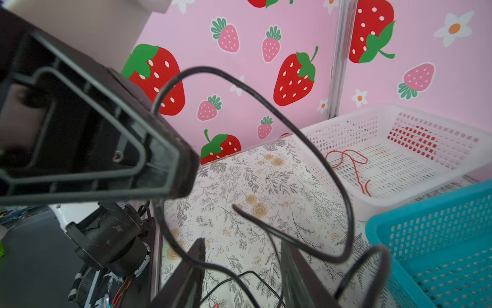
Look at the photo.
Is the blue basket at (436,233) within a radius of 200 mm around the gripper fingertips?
No.
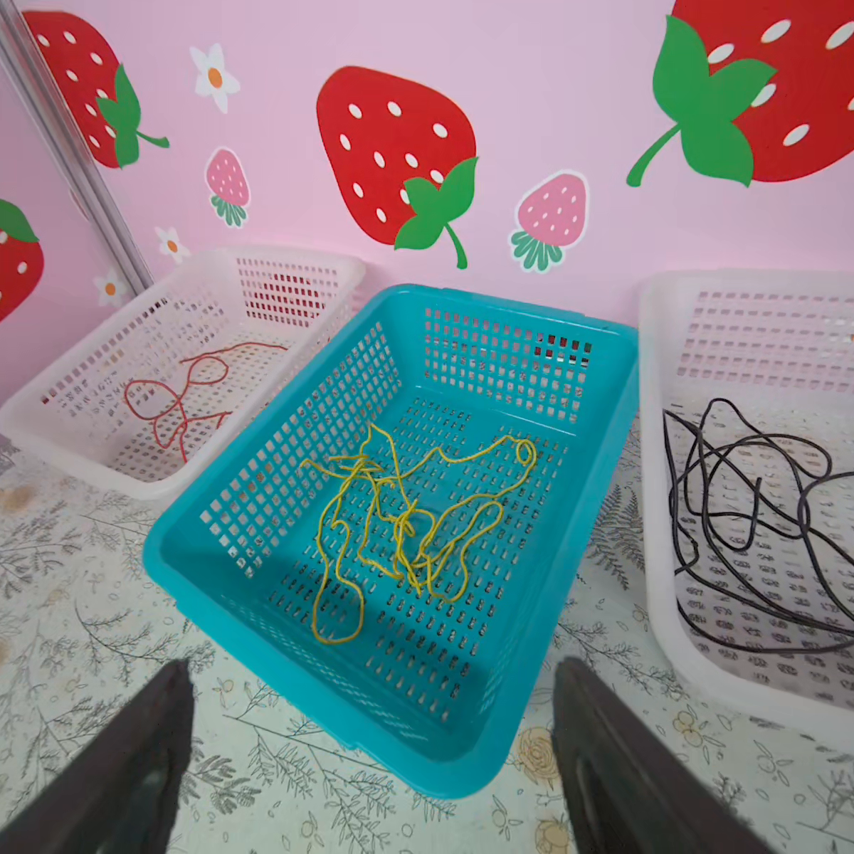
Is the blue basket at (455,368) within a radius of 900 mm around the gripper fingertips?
Yes.
